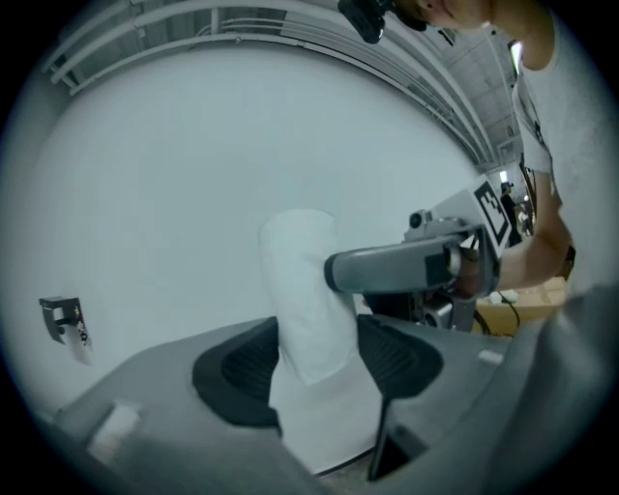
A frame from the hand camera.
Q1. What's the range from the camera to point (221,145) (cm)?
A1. 32.4 centimeters

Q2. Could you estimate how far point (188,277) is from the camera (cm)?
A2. 26.3 centimeters

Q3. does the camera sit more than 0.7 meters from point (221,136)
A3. no

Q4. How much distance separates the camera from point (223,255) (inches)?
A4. 11.7 inches

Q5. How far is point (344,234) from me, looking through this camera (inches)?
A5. 16.3 inches

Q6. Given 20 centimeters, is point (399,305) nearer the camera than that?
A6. yes

